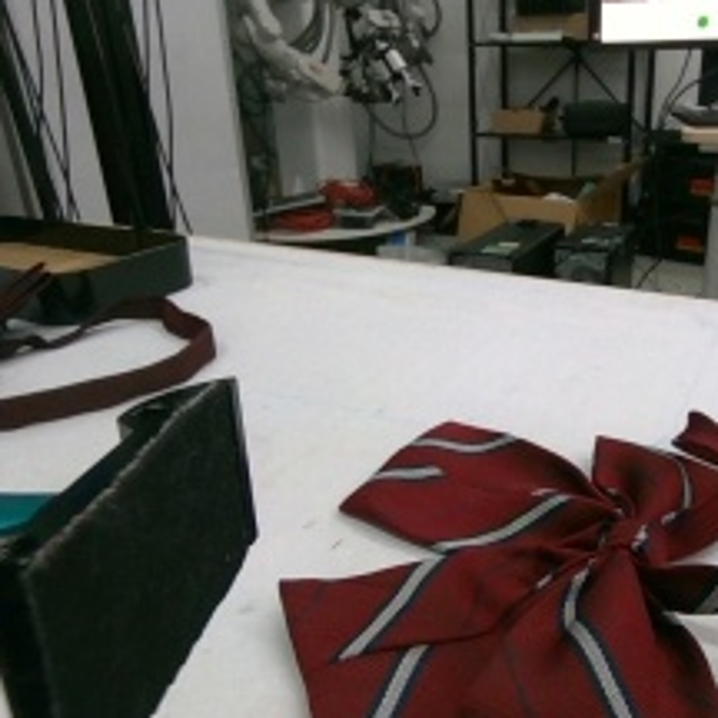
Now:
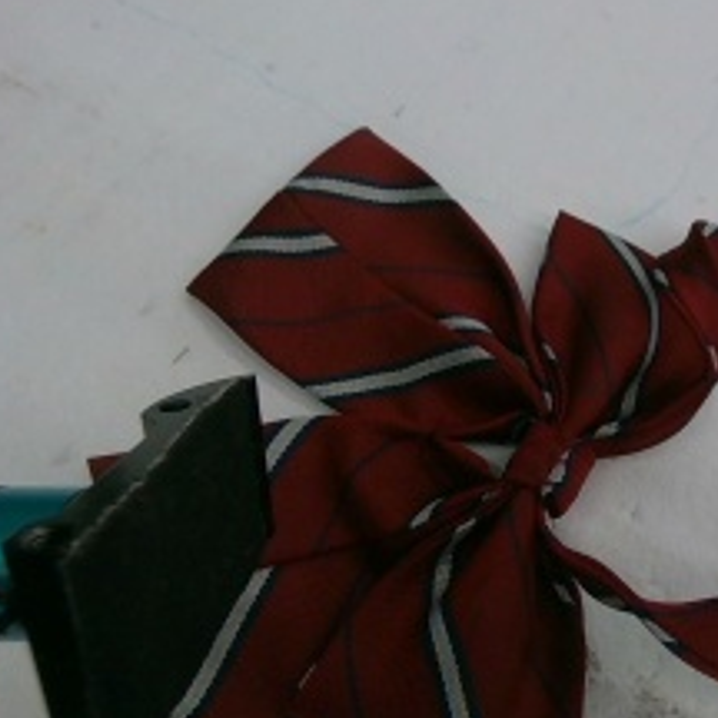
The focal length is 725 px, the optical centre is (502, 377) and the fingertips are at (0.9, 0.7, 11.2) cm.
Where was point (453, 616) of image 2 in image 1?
[591, 624]
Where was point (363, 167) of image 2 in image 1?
[455, 436]
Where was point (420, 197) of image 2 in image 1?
[498, 444]
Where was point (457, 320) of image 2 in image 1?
[541, 490]
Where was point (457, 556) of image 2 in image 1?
[578, 598]
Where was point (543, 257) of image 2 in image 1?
[592, 457]
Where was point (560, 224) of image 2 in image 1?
[599, 442]
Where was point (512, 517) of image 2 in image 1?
[616, 563]
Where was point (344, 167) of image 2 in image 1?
[441, 435]
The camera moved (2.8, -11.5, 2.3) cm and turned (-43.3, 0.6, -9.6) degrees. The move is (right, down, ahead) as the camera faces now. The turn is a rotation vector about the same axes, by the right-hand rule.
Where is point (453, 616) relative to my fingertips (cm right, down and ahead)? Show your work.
In image 1: (591, 624)
Lens distortion: small
With the camera's turn undone = (591, 624) rotated by (43.3, -0.6, 9.6) degrees = (591, 62)
Parallax in y = 62 - 616 = -554 px
Pixels from centre = 62 - 377 = -315 px
Depth = (focal length · move down - pixels from centre · move ahead) / parallax = (725 · (-11.5) - (-315) · 2.3) / (-554) = (-8337.5 - (-724.5)) / (-554) = -7613 / (-554) = 13.7 cm
Right of the camera = (x - centre x) · depth / focal length = (453 - 502) · 13.7 / 725 = -0.9 cm
Down from the camera = (y - centre y) · depth / focal length = (616 - 377) · 13.7 / 725 = 4.5 cm
Offset = (right, down, depth) - fingertips = (-0.9, 4.5, 13.7) - (0.9, 0.7, 11.2) = (-1.8, 3.8, 2.5) cm
Between the fingers? no
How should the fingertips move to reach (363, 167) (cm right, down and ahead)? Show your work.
In image 1: (455, 436)
Lens distortion: small
With the camera's turn undone = (455, 436) rotated by (43.3, -0.6, 9.6) degrees = (478, -213)
Parallax in y = -213 - 167 = -380 px
Pixels from centre = -213 - 377 = -590 px
Depth = (focal length · move down - pixels from centre · move ahead) / parallax = (725 · (-11.5) - (-590) · 2.3) / (-380) = (-8337.5 - (-1357)) / (-380) = -6980.5 / (-380) = 18.4 cm
Right of the camera = (x - centre x) · depth / focal length = (363 - 502) · 18.4 / 725 = -3.5 cm
Down from the camera = (y - centre y) · depth / focal length = (167 - 377) · 18.4 / 725 = -5.3 cm
Offset = (right, down, depth) - fingertips = (-3.5, -5.3, 18.4) - (0.9, 0.7, 11.2) = (-4.4, -6.0, 7.2) cm
Between the fingers? no
